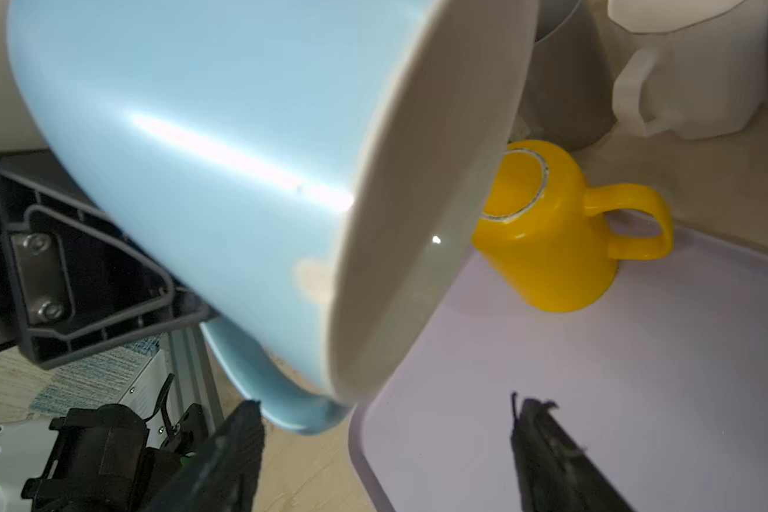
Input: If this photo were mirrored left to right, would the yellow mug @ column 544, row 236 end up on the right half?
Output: no
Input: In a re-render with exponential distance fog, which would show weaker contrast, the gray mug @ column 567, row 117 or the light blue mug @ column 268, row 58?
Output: the gray mug
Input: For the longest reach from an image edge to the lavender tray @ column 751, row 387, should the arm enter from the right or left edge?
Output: left
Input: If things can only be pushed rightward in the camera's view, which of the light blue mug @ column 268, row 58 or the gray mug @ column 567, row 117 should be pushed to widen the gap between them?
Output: the gray mug
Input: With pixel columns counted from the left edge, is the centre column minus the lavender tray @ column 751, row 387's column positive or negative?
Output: negative
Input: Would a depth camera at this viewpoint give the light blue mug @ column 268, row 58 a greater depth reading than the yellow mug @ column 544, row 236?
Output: no
